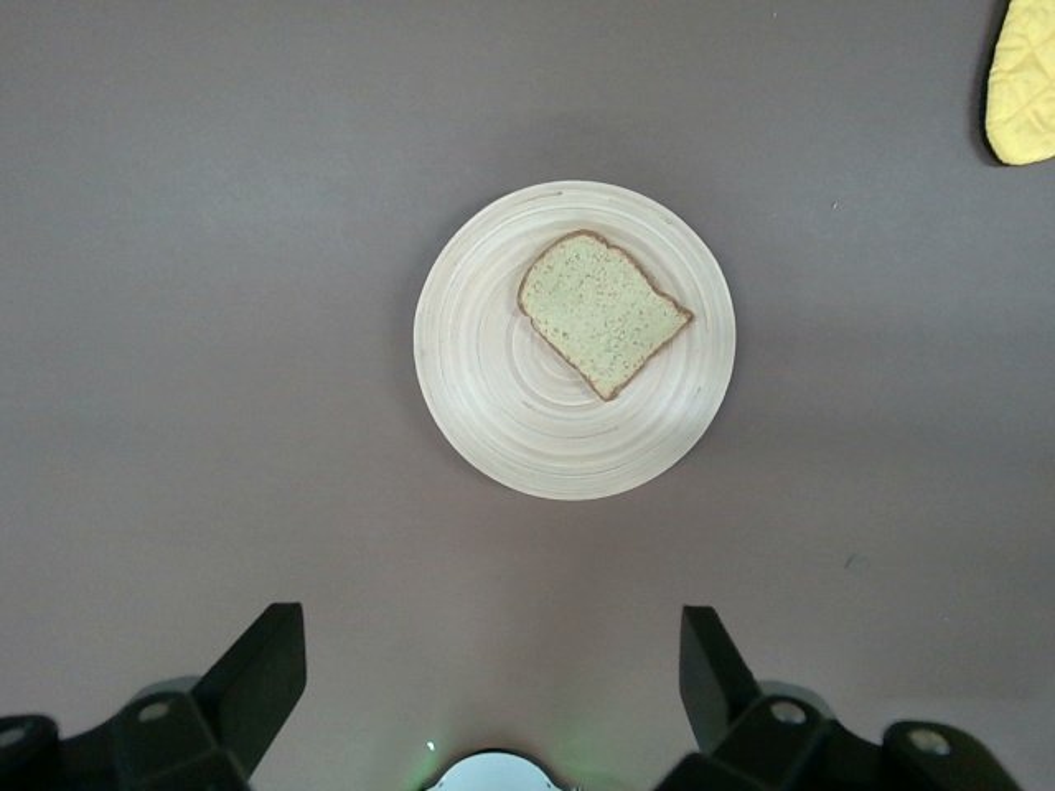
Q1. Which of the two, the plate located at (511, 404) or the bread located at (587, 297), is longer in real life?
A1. plate

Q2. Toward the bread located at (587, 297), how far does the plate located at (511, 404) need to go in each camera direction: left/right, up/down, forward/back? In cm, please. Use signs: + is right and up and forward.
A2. 7.2, 10.0, -4.1

